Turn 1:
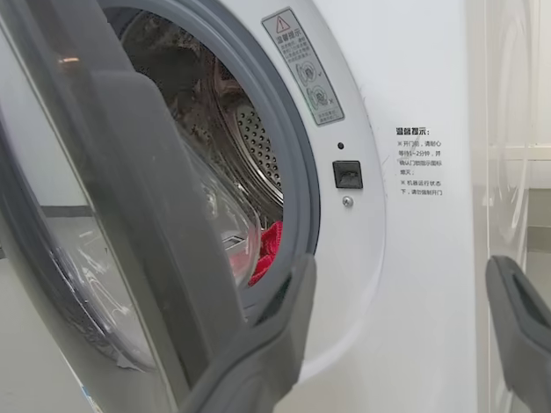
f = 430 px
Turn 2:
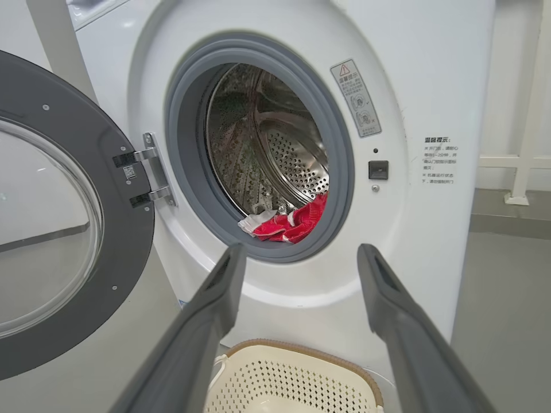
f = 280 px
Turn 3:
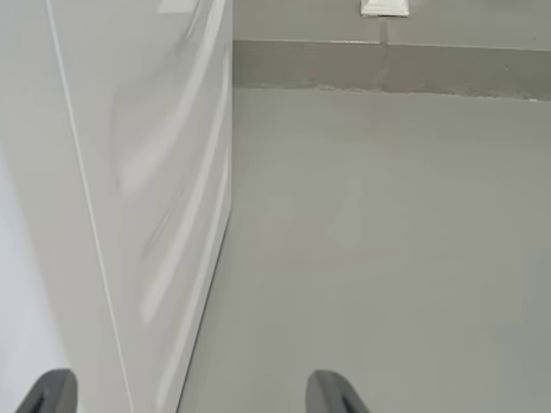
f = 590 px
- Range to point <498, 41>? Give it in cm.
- Roughly 91.4 centimeters
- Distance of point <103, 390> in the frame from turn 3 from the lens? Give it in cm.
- Roughly 26.4 centimeters
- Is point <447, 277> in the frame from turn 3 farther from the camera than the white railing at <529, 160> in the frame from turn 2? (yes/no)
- No
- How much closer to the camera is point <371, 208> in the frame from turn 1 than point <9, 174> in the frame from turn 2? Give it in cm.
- 5.1 centimeters
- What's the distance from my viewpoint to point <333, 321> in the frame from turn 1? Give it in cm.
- Roughly 40.4 centimeters
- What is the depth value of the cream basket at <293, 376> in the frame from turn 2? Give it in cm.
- Roughly 52.2 centimeters
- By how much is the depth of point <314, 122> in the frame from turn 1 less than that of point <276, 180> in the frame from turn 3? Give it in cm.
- 39.9 centimeters
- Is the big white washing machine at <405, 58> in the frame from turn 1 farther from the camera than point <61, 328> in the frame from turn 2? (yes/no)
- No
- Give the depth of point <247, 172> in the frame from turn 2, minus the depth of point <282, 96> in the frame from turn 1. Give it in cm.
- 36.2 centimeters
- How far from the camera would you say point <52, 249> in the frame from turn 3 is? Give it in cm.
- Roughly 20.1 centimeters
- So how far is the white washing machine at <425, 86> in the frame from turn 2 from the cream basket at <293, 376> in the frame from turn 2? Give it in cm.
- Roughly 52.1 centimeters
